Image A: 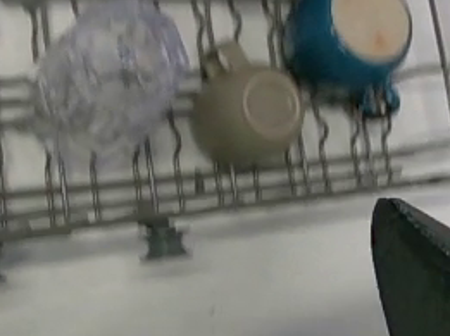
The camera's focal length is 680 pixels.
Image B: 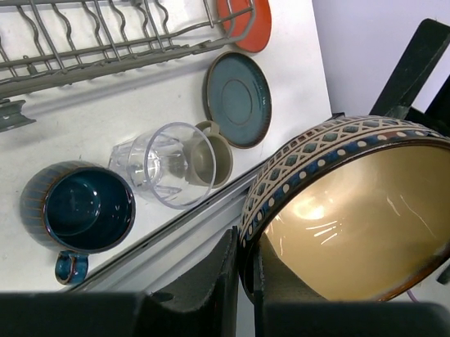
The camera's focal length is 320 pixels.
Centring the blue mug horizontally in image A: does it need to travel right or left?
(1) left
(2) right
1

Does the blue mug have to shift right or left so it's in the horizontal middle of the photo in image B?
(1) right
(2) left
1

